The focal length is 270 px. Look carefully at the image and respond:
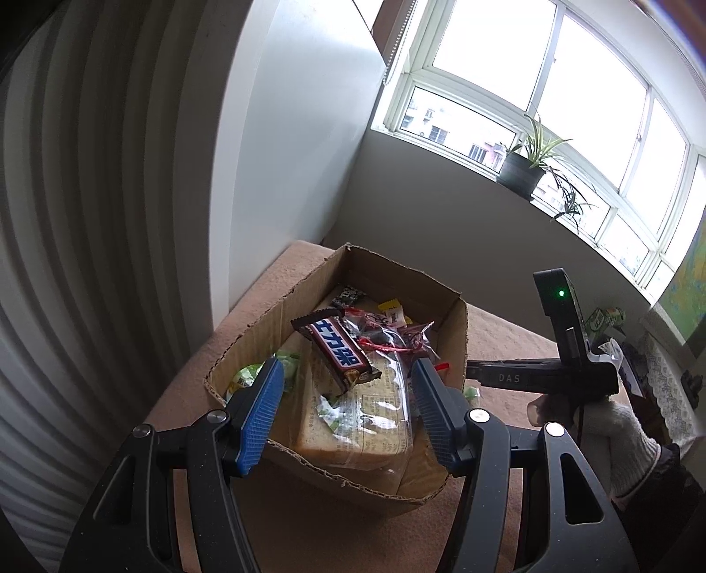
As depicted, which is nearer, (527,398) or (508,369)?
(508,369)

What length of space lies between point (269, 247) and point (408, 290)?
0.19m

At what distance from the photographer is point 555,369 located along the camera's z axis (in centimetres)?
14.9

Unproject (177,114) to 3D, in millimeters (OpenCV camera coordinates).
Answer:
(-120, -126, 132)

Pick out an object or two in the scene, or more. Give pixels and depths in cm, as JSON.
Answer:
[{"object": "chocolate bar", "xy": [340, 353], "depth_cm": 19.8}, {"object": "potted plant", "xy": [521, 170], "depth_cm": 63.5}]

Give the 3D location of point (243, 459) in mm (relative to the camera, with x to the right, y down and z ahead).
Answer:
(-29, 46, 60)

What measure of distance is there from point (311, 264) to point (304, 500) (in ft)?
1.02

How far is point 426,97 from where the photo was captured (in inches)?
45.62

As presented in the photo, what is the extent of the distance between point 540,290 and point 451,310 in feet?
0.51

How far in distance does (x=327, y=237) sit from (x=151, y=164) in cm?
74.6

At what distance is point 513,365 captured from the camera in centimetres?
17.5

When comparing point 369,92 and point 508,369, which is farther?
point 369,92

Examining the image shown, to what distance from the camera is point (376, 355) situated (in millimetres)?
234

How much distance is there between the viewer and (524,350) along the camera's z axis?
1.246ft

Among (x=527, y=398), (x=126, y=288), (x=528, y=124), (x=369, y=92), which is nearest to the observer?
(x=126, y=288)

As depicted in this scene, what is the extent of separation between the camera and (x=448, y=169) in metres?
0.69

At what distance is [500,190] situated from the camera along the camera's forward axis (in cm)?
68.1

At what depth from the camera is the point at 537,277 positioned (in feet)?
0.60
